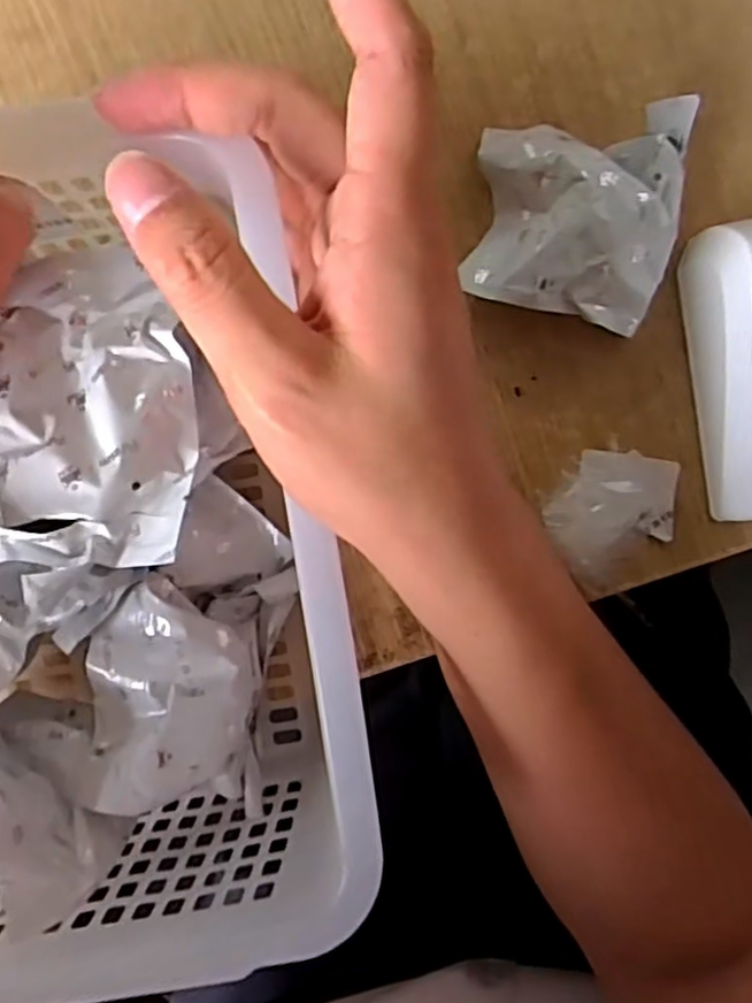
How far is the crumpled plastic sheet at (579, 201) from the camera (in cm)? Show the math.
Edges: (462, 288), (698, 95)
Real size: about 11.9 cm
Size in the image = sqrt((698 - 462)^2 + (288 - 95)^2) = 305 px
Focal length: about 740 px
Distance from the camera = focal length * real size / size in the image = 740 * 11.9 / 305 = 28.9 cm
